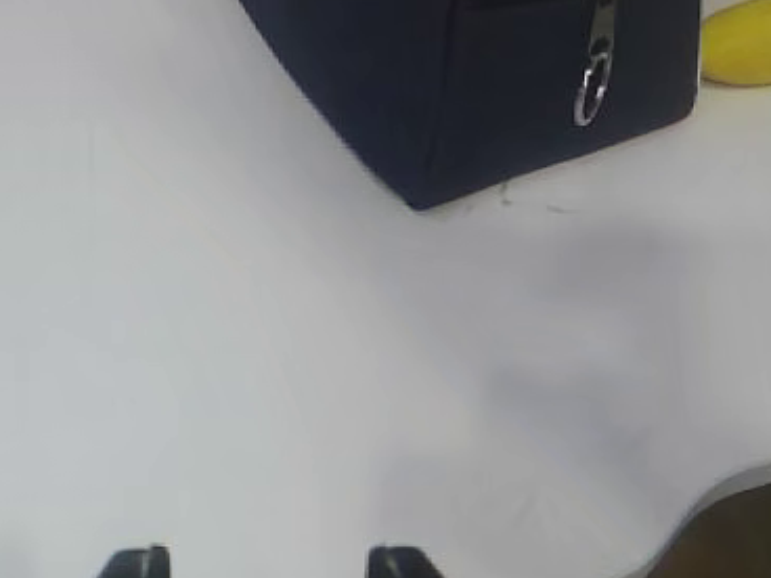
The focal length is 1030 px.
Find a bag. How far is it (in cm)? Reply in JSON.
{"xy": [466, 19], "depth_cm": 35.2}
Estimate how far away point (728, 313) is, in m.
0.38
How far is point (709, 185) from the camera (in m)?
0.42
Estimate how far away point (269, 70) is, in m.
0.49
